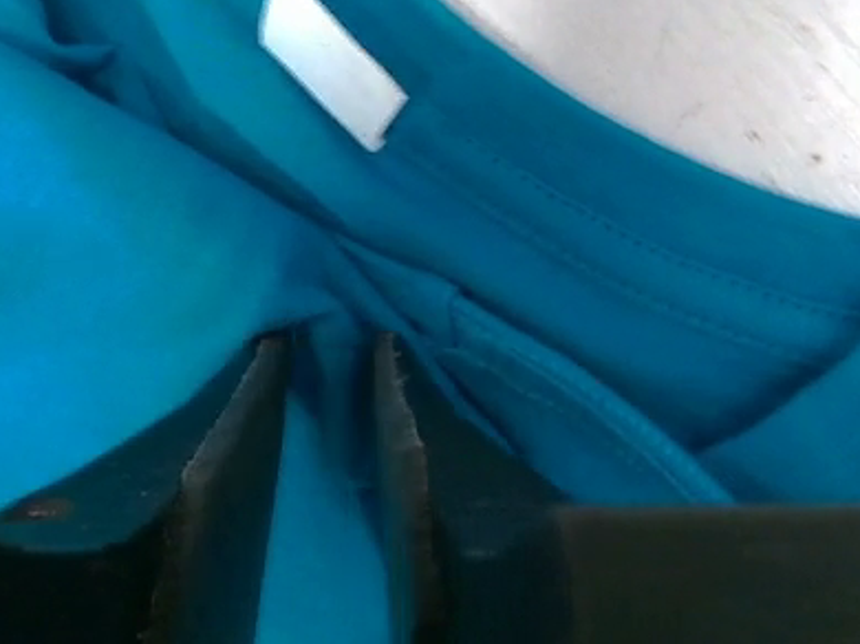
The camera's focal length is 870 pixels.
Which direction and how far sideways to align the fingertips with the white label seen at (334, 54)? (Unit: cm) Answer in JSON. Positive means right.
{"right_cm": 0.1}
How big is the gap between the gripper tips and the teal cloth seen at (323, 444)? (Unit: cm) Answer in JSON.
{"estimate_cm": 1.6}
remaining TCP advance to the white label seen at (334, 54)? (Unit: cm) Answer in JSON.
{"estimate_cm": 2.8}
